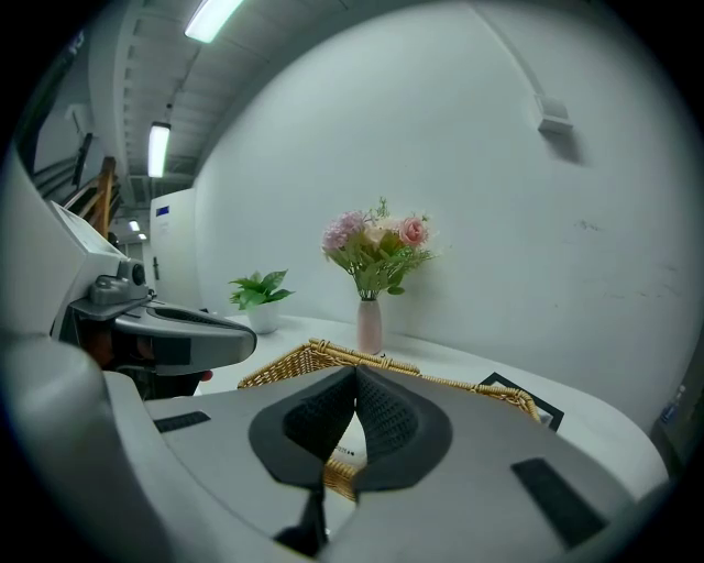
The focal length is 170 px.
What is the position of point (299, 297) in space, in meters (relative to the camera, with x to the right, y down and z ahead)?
(-0.224, 0.056, 0.651)

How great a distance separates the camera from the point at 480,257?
1.073ft

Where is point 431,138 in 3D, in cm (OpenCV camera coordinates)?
(19.8, -37.8, 32.7)

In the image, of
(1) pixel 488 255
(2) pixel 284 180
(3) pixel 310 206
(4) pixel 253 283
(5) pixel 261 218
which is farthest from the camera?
(5) pixel 261 218

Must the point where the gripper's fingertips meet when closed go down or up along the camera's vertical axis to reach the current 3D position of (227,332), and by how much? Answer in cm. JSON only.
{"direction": "up", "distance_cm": 1.9}

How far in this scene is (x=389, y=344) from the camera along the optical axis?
0.410 m

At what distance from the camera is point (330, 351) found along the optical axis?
238 millimetres

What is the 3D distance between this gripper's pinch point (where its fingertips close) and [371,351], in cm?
28.1

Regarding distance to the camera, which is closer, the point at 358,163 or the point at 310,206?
the point at 358,163

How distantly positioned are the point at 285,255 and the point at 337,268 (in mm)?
274

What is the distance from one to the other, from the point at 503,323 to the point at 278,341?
0.583 metres

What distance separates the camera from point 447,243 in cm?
36.2

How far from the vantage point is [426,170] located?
0.354 m

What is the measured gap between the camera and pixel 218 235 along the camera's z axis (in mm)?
1111

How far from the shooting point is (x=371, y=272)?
315 mm

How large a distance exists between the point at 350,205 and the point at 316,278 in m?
0.279

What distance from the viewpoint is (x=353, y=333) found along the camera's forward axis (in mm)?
481

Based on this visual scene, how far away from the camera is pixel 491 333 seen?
329mm

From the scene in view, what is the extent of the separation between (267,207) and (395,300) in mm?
705

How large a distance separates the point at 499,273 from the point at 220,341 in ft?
1.558

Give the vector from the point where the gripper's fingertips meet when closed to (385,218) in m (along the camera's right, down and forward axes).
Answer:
(0.066, -0.182, 0.204)

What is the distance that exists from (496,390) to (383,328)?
14.00 inches

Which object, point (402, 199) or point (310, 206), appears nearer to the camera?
point (402, 199)

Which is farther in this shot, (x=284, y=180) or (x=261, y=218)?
(x=261, y=218)

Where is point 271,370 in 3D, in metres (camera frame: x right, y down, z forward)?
(-0.116, 0.119, 0.200)

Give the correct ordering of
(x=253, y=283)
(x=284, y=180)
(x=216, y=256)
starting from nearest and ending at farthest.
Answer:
(x=253, y=283) → (x=284, y=180) → (x=216, y=256)

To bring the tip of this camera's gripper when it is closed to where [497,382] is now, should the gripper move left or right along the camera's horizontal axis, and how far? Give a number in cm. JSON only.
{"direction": "right", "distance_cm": 27.0}
